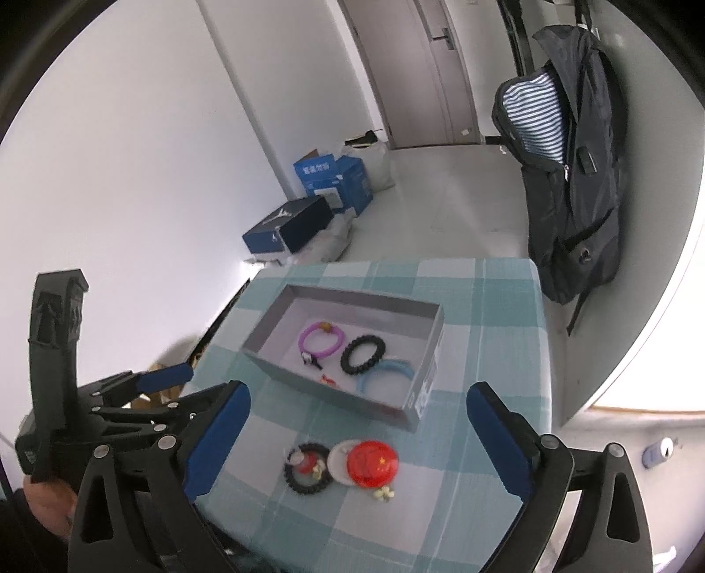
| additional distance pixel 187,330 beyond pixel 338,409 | 27.2 inches |
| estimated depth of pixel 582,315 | 18.3 inches |
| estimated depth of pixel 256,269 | 44.0 inches |
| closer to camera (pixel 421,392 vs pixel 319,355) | pixel 421,392 |
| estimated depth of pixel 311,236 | 44.2 inches |
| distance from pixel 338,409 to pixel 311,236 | 38.4 inches |
